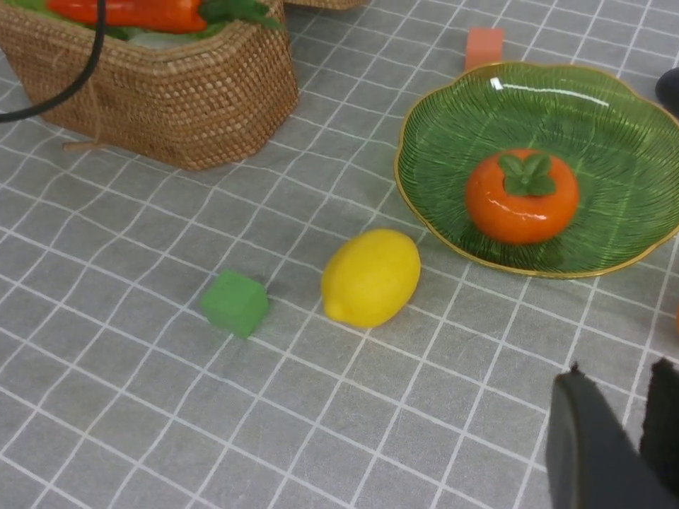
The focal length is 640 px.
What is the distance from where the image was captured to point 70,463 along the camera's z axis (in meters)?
0.462

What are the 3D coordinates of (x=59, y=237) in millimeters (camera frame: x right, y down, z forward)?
(-251, -15, 590)

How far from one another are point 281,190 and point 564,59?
0.337m

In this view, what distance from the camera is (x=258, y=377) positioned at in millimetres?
488

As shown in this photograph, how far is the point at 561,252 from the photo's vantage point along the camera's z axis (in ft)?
1.730

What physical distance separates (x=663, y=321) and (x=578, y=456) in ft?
1.498

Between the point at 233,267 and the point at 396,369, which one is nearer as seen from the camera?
the point at 396,369

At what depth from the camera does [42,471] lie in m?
0.461

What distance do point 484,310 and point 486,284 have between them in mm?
25

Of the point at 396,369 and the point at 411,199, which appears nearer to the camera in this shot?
the point at 396,369

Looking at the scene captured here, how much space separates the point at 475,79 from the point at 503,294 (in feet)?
0.737

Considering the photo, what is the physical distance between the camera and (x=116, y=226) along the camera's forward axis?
0.592 meters

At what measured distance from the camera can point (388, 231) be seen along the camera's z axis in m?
0.493

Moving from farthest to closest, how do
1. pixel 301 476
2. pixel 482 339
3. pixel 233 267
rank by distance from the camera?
1. pixel 233 267
2. pixel 482 339
3. pixel 301 476

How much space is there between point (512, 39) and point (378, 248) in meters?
0.366

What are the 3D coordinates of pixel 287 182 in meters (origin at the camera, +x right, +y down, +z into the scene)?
(-0.049, -0.068, 0.607)

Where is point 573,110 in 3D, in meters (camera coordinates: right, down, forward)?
(0.222, -0.137, 0.605)

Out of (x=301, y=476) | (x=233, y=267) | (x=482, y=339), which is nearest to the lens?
(x=301, y=476)

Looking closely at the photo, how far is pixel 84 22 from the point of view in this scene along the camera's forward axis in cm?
62.1

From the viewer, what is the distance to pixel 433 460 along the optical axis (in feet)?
1.437

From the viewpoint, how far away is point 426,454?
44.1 cm

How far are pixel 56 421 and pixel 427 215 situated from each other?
33.2 centimetres

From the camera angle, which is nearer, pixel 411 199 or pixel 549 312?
pixel 549 312
